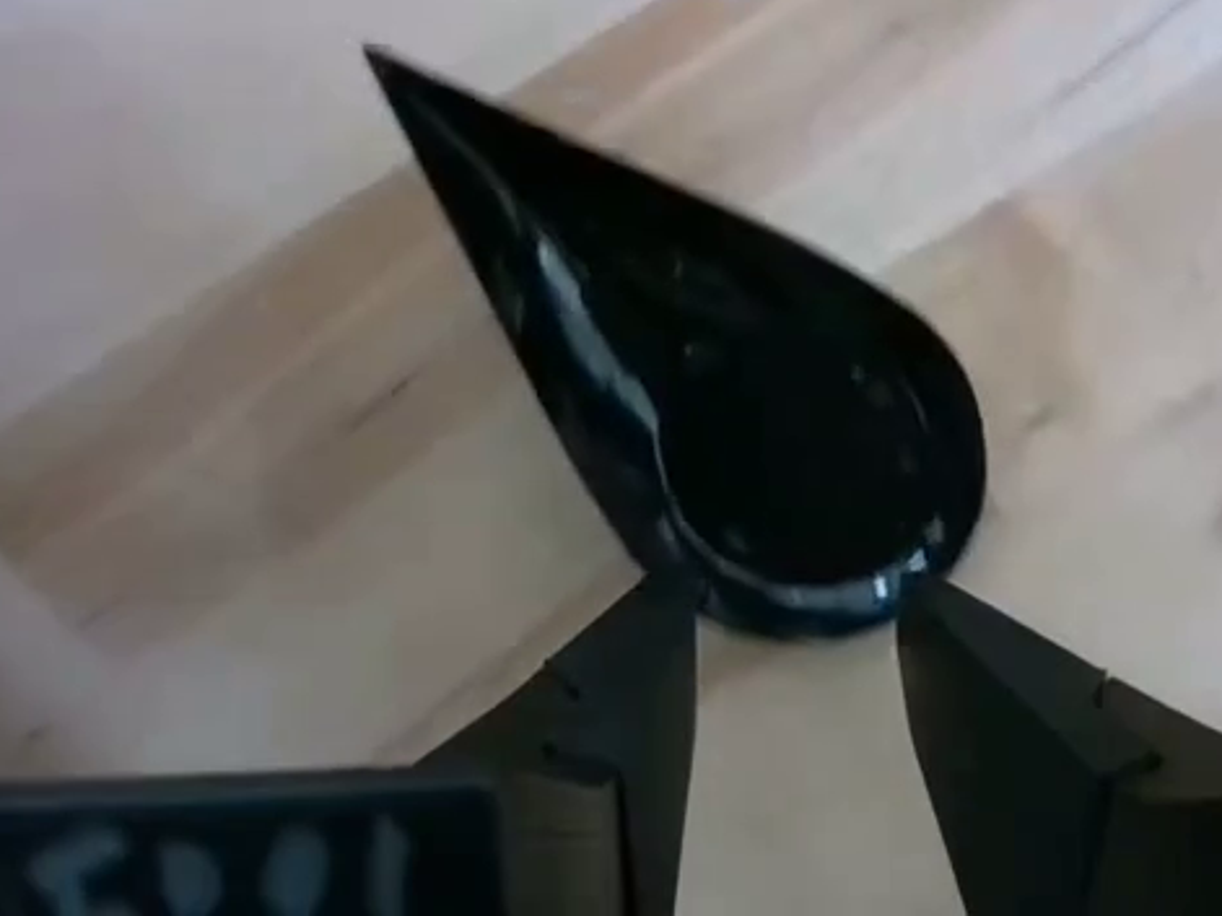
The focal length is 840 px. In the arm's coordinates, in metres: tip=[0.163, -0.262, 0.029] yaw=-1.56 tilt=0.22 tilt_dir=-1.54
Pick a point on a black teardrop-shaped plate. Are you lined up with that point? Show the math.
Black teardrop-shaped plate: pixel (751, 395)
Going straight down, the gripper lands at: (789, 571)
Offset right in the image ≈ -0.006 m
Offset up in the image ≈ 0.025 m
Image right, in the arm's axes = (cos(yaw), sin(yaw)) = (cos(-1.56), sin(-1.56)) = (0.011, -1.000)
Image up, in the arm's axes = (-sin(yaw), cos(yaw)) = (1.000, 0.011)
Move = offset right × image right + offset up × image up = -0.006 × (0.011, -1.000) + 0.025 × (1.000, 0.011) = (0.025, 0.006) m
Goal = tip + move = (0.163, -0.262) + (0.025, 0.006) = (0.188, -0.256) m
Length of the move = √(0.025² + 0.006²) = 0.026 m
Lined up (within 0.02 m)? 0.026 ≥ 0.02, so no
